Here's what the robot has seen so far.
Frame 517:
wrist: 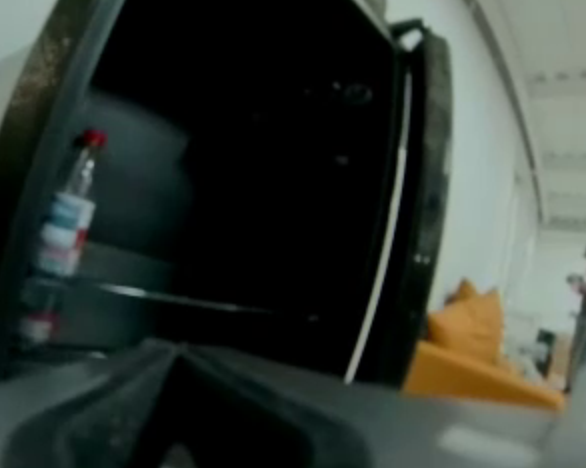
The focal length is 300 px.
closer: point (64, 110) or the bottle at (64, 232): point (64, 110)
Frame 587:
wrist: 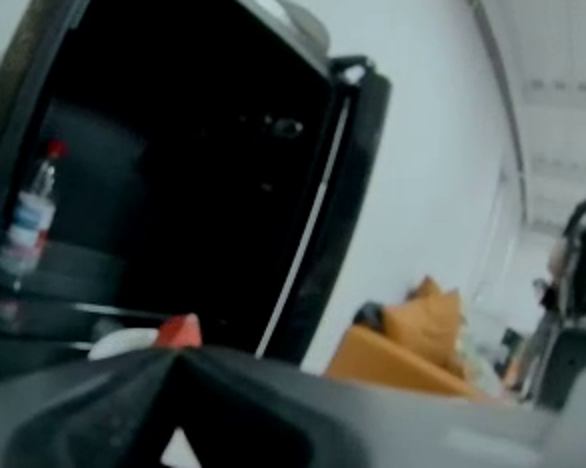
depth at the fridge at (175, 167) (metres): 0.51
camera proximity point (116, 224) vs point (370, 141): point (370, 141)
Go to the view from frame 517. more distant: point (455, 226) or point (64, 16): point (455, 226)
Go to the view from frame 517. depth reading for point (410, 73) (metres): 0.38
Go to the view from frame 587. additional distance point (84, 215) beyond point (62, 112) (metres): 0.07
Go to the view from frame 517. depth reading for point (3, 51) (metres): 0.26
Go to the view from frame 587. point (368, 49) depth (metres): 1.01
